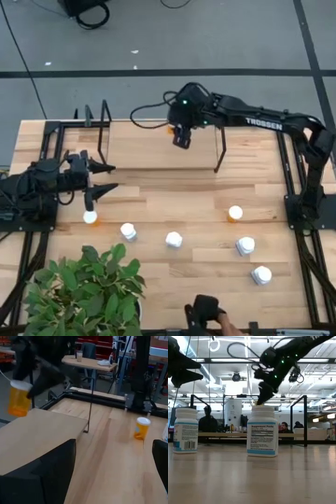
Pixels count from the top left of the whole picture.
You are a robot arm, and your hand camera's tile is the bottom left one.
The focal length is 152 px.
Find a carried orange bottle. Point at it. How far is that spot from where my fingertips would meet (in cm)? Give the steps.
Where the fingertips would meet: pixel (117, 447), depth ≈ 11.0 cm
Carried orange bottle: pixel (18, 398), depth ≈ 29.9 cm
Forward = object depth - fingertip depth = 29.9 - 11.0 = 18.9 cm
Right of the fingertips ≈ -17.8 cm
Down from the fingertips ≈ -6.4 cm
Total distance = √(forward² + right² + down²) = √(18.9² + (-17.8)² + (-6.4)²) = 26.7 cm
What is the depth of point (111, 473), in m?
0.370
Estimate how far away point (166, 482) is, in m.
0.089
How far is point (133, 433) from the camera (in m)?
0.544
